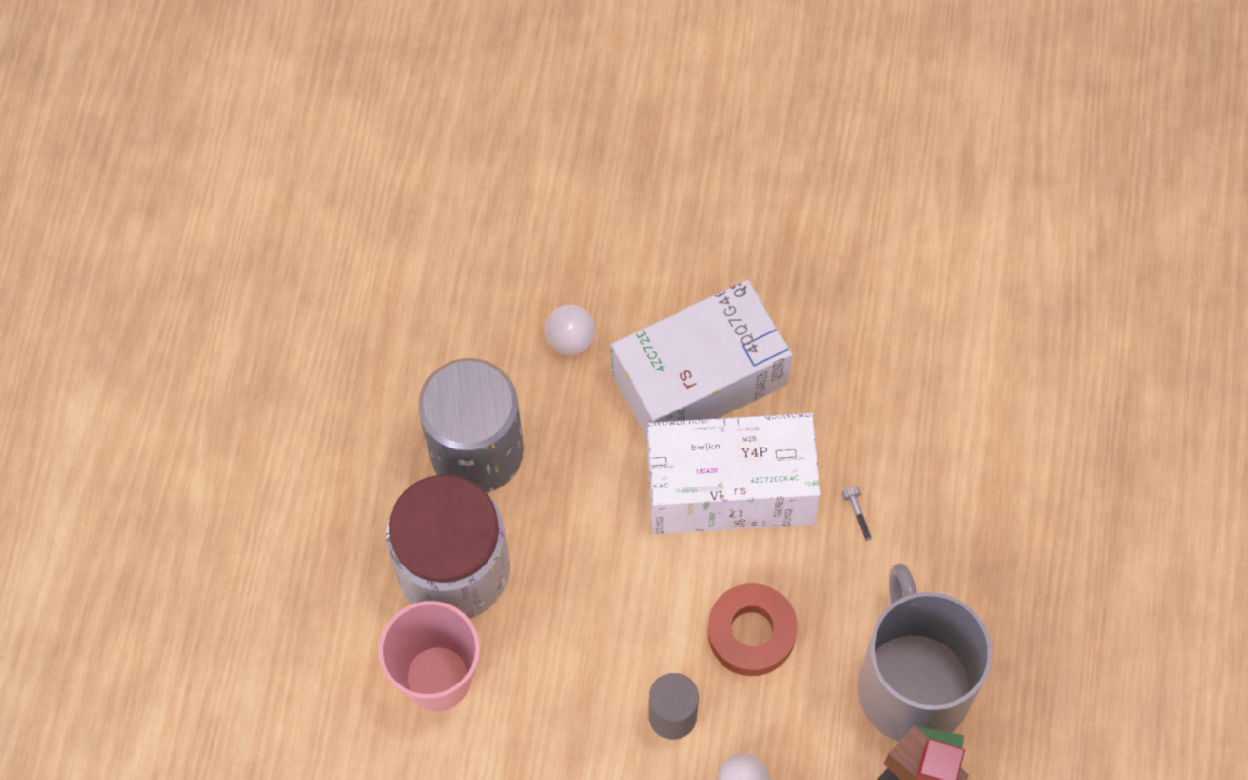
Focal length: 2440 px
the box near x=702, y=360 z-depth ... 6.2 ft
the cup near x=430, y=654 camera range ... 6.1 ft
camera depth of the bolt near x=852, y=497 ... 6.2 ft
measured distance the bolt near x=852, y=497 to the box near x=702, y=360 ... 0.5 ft
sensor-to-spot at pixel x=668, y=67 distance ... 6.7 ft
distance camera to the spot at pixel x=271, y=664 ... 6.1 ft
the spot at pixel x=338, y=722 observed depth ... 6.1 ft
